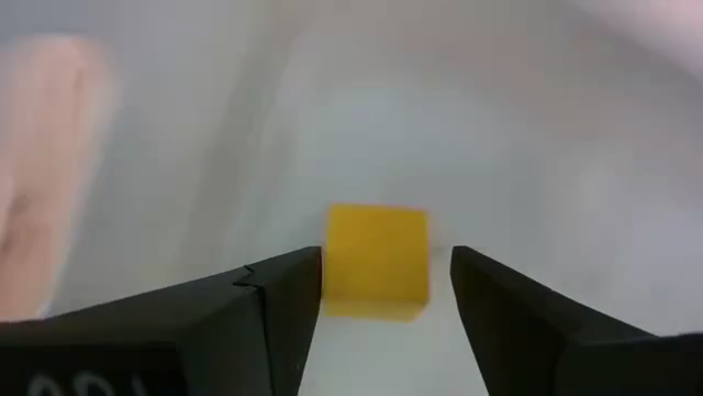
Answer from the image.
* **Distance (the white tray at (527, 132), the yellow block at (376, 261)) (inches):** 3.4
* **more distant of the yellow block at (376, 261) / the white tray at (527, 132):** white tray
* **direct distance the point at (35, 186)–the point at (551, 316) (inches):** 6.6
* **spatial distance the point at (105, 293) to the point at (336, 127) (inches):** 4.3
